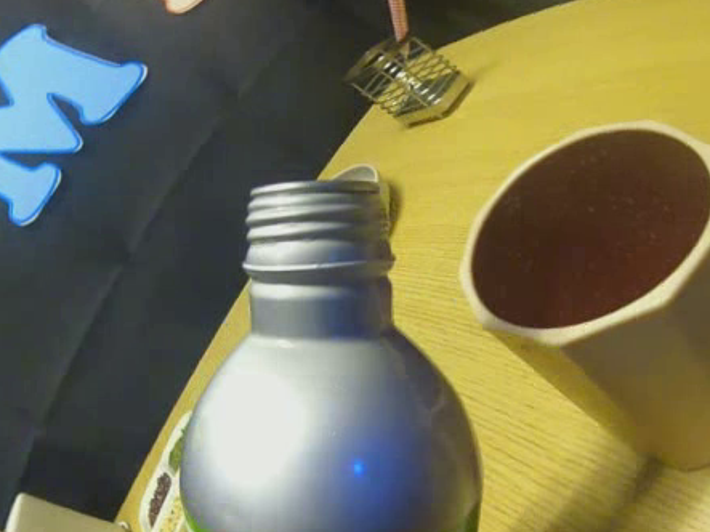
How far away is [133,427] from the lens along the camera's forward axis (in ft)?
2.14

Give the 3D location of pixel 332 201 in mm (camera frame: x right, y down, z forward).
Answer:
(-4, -13, 91)

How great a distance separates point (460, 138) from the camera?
45.0cm

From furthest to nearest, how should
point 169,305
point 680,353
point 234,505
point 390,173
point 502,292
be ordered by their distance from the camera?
point 169,305, point 390,173, point 502,292, point 680,353, point 234,505

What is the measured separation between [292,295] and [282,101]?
77.7cm

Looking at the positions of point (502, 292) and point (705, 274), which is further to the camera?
point (502, 292)

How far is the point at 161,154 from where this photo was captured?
2.330 ft

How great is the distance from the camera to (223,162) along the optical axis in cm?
74.8

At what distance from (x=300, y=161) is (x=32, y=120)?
1.347ft

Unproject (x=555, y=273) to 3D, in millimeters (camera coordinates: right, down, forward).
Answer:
(62, 0, 158)

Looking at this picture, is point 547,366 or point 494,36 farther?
point 494,36

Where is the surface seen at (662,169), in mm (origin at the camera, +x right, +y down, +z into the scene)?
(85, -38, 130)

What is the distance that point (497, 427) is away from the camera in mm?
219

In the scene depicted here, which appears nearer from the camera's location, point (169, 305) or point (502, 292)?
point (502, 292)

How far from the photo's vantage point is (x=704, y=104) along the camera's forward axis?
23.9 centimetres

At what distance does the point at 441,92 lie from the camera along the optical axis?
1.668 feet

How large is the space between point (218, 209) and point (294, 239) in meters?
0.68

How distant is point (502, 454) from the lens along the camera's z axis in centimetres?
20.6

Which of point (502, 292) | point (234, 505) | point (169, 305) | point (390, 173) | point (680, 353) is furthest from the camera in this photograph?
point (169, 305)

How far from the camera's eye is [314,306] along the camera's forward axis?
0.09m

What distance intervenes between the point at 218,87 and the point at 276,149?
0.15 metres

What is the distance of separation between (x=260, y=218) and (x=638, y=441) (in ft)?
0.42

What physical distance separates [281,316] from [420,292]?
10.34 inches
